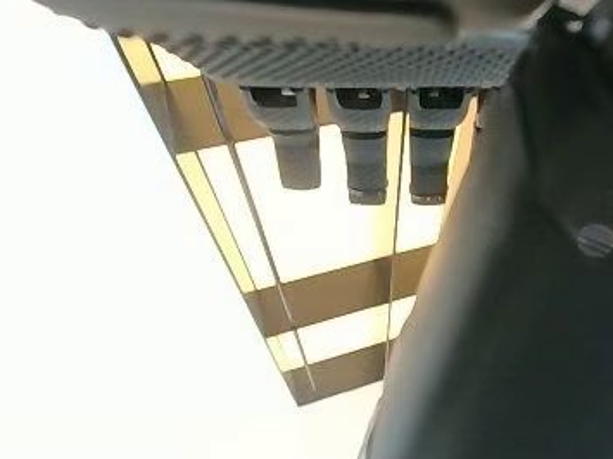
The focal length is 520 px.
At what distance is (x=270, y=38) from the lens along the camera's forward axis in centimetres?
6.7

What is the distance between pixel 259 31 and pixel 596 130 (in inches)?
1.58

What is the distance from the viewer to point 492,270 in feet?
0.188

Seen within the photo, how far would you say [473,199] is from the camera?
6.0cm

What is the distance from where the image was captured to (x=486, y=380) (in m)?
0.062

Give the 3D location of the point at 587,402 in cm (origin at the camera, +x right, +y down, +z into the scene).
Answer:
(3.3, 2.1, 5.8)

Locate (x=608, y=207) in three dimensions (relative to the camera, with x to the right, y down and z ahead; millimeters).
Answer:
(31, -2, 49)

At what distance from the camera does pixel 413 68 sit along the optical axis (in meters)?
0.073

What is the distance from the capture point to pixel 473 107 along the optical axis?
0.372 ft

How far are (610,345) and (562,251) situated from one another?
1.3 centimetres

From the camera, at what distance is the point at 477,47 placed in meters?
0.063

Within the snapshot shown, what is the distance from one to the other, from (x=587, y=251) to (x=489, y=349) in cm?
1.7

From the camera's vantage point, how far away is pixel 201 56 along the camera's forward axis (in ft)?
0.248

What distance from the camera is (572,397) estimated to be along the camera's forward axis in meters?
0.058

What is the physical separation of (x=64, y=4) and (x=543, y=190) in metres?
0.054

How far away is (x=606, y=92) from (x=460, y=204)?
0.022m

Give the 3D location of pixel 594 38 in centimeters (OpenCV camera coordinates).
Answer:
(2.9, -1.9, 4.9)
